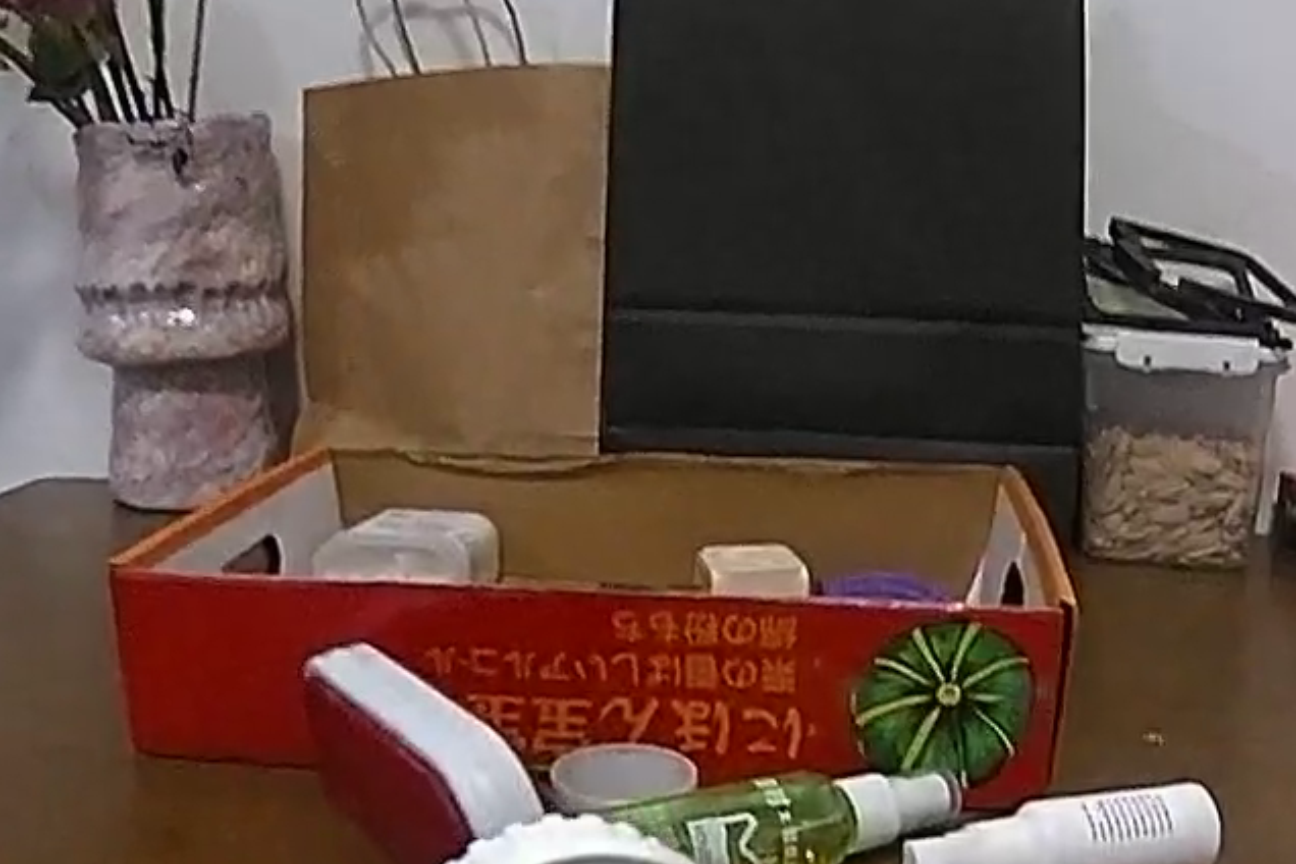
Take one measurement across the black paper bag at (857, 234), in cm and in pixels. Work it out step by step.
True size ≈ 25.8 cm
Edge pixels: (603, 227), (1092, 242)
Size in pixels = √((1092 − 603)² + (242 − 227)²) = 489 px
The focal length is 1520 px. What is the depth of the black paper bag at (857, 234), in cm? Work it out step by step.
Depth = focal length × true size ÷ size in pixels = 1520 × 25.8 ÷ 489 = 80.2 cm
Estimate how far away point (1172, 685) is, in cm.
59.0
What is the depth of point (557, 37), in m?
0.882
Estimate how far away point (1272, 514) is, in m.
0.829
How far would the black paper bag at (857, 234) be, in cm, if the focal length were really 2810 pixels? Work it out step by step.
Depth = focal length × true size ÷ size in pixels = 2810 × 25.8 ÷ 489 = 148.3 cm
